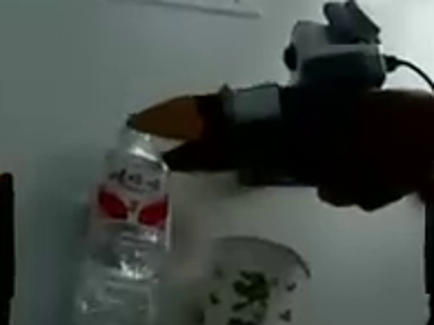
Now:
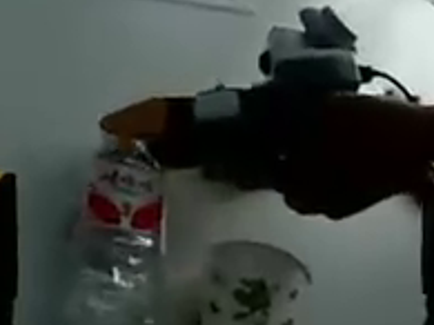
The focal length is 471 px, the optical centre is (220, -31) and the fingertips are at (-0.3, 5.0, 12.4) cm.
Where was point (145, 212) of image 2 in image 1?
[152, 209]
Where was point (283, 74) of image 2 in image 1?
[310, 70]
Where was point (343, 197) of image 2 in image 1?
[374, 189]
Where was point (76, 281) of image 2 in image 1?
[85, 275]
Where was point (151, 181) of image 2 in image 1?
[158, 180]
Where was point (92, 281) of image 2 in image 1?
[100, 275]
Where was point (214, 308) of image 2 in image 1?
[214, 300]
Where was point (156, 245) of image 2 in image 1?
[161, 241]
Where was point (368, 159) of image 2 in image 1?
[399, 151]
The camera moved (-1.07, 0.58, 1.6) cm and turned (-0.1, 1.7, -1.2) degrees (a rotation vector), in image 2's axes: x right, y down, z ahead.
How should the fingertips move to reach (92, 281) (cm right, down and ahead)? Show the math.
Match in image 1: (100, 275)
Lens distortion: noticeable, but triangulation still works here
Without the rotation = (100, 275) rotated by (0.1, -1.7, 1.2) degrees = (79, 274)
Parallax in x = 79 - 92 = -13 px
Pixels from centre = 79 - 220 = -141 px
Depth = (focal length · move right - pixels from centre · move ahead) / parallax = (471 · (-1.07) - (-141) · 1.6) / (-13) = (-503.97 - (-225.6)) / (-13) = -278.37 / (-13) = 21.4 cm
Right of the camera ≈ -7.2 cm
Down from the camera ≈ 17.4 cm
From the fingertips = (right, down, depth) - fingertips = (-7.2, 17.4, 21.4) - (-0.3, 5.0, 12.4) = (-6.9, 12.4, 9.0) cm
If I closed now, would that point be between the fingertips? no
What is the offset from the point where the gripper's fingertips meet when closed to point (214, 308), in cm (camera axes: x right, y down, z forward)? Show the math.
Match in image 1: (214, 300)
Lens distortion: noticeable, but triangulation still works here
Without the rotation = (214, 300) rotated by (0.1, -1.7, 1.2) degrees = (193, 299)
Parallax in x = 193 - 214 = -21 px
Pixels from centre = 193 - 220 = -27 px
Depth = (focal length · move right - pixels from centre · move ahead) / parallax = (471 · (-1.07) - (-27) · 1.6) / (-21) = (-503.97 - (-43.2)) / (-21) = -460.77 / (-21) = 21.9 cm
Right of the camera ≈ -0.3 cm
Down from the camera ≈ 19.4 cm
From the fingertips = (right, down, depth) - fingertips = (-0.3, 19.4, 21.9) - (-0.3, 5.0, 12.4) = (0.0, 14.4, 9.5) cm
If I closed now, would that point be between the fingertips? no
